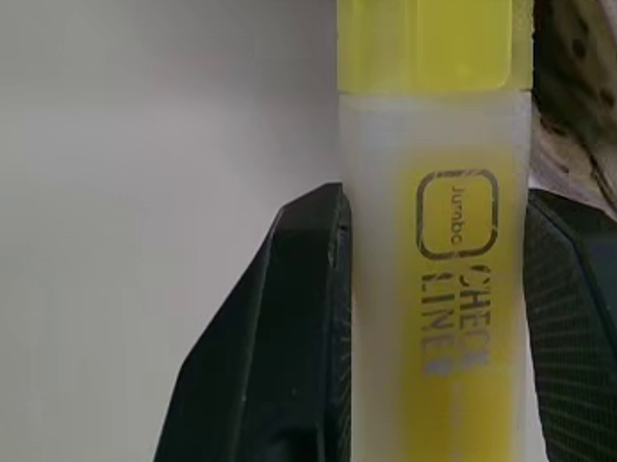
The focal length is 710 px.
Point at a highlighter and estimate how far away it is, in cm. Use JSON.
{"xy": [436, 74], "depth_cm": 8.8}
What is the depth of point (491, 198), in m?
0.091
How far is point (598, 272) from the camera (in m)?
0.071
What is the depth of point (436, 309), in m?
0.092
